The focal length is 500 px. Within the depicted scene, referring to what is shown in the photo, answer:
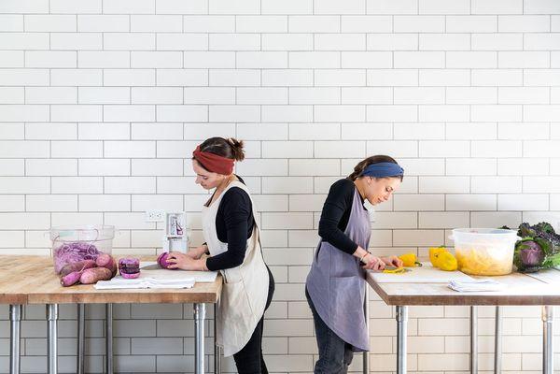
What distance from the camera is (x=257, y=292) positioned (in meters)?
2.71

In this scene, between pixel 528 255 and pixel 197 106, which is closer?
pixel 528 255

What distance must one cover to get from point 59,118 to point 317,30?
1.90m

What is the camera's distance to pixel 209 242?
108 inches

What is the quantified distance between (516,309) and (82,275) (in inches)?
113

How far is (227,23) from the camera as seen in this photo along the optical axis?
3.44 meters

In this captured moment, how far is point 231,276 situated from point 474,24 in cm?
244

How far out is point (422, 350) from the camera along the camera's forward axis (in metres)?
3.51

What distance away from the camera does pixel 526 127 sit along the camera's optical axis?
3.49 m

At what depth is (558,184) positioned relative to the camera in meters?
3.50

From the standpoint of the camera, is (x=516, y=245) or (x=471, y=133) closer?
(x=516, y=245)

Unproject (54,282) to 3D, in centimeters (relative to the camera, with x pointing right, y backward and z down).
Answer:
(-108, -239, 46)

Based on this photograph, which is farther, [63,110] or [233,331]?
[63,110]

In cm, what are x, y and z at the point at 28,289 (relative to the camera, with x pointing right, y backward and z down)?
(-113, -224, 46)

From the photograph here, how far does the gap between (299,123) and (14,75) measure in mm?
1998

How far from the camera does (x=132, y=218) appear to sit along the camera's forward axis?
136 inches

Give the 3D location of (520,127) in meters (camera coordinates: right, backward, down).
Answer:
(1.69, -3.49, -0.42)

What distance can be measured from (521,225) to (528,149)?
74 cm

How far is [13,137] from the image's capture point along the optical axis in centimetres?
345

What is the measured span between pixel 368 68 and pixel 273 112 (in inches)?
28.9

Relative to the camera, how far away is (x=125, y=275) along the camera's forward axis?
2416mm
